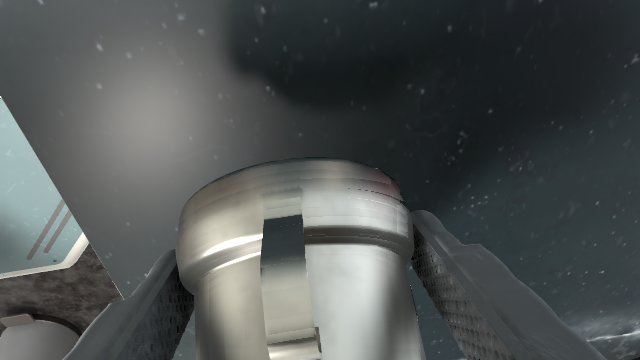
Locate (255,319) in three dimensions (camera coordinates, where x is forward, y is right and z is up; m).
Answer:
(0.142, -0.019, -0.041)

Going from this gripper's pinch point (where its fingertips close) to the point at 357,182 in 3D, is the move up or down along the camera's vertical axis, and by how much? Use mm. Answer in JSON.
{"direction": "up", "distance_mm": 32}

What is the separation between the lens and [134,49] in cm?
23.3

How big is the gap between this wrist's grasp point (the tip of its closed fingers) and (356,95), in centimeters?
10.1

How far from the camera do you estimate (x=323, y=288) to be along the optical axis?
0.143m

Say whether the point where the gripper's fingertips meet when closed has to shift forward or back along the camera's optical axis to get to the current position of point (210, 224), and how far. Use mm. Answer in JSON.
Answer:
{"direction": "back", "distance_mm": 51}

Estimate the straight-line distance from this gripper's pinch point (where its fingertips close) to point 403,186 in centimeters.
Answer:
12.2

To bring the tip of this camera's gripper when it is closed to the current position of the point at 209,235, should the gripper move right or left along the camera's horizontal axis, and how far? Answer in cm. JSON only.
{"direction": "left", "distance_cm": 2.7}

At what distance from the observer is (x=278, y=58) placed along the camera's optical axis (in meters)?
0.244

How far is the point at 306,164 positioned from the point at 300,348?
0.203ft

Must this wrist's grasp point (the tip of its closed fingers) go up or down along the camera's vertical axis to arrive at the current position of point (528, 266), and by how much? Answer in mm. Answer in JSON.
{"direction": "down", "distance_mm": 34}

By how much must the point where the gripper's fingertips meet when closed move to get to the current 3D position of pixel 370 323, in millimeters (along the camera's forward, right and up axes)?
(-63, 23, -10)

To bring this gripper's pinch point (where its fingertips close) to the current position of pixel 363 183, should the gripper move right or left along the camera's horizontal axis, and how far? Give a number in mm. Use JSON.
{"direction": "right", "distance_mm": 23}

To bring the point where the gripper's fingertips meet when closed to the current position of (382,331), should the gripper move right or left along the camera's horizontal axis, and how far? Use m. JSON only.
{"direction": "right", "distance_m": 0.027}

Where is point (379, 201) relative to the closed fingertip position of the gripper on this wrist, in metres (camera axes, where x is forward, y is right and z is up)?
(-0.045, 0.028, 0.025)

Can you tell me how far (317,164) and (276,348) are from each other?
6.3cm

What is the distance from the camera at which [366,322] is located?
142 mm

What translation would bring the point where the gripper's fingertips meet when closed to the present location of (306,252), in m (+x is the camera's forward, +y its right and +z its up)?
(-0.058, 0.004, 0.010)

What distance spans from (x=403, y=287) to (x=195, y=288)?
0.236ft

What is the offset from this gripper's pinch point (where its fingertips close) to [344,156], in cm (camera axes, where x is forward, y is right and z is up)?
(8.2, 2.3, 4.7)
